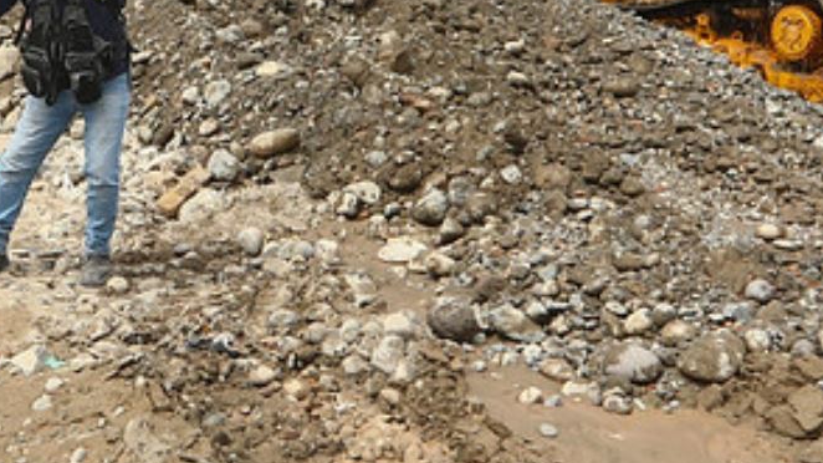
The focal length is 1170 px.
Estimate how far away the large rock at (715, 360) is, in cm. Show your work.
Edge pixels: (677, 356), (744, 356)
Actual size ≈ 26.4 cm
Size in pixels = 744 - 677 = 67 px
Depth = focal length · actual size / size in pixels = 1170 · 26.4 / 67 = 461.0 cm
